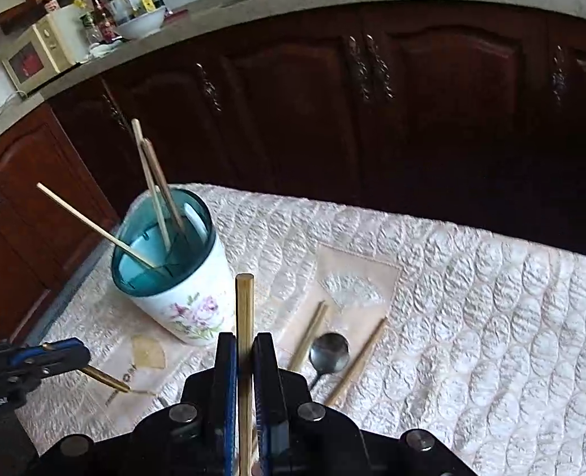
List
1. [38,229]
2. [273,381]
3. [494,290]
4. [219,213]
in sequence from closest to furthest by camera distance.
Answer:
[273,381]
[494,290]
[219,213]
[38,229]

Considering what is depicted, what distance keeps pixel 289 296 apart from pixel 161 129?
83.1 cm

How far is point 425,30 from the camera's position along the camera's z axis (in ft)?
1.852

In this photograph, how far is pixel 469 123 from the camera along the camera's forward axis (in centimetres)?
66.9

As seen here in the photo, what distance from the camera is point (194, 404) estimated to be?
7.7 centimetres

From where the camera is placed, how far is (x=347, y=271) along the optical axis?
15.03 inches

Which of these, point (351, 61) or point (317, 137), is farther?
point (317, 137)

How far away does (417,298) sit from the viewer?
0.339m

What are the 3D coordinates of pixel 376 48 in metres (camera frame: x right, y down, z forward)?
(0.186, -0.388, 0.632)

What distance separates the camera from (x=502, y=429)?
0.763 ft

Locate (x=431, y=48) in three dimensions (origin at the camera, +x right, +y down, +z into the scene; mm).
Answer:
(292, -377, 587)

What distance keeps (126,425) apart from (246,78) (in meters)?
0.769

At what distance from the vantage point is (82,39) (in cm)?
111.1

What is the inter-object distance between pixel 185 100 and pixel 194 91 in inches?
1.93

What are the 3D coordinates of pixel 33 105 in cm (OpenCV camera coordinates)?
(-96.0, -53.1, 98.6)

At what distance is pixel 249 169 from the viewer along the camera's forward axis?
100.6 centimetres

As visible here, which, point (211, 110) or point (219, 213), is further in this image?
point (211, 110)

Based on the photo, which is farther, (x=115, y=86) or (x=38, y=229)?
(x=38, y=229)

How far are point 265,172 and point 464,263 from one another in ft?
2.449

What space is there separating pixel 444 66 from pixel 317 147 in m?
0.389

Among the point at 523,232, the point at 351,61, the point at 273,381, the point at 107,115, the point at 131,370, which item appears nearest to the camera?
the point at 273,381

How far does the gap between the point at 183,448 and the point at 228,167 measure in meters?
1.015

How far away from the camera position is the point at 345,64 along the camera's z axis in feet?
2.243
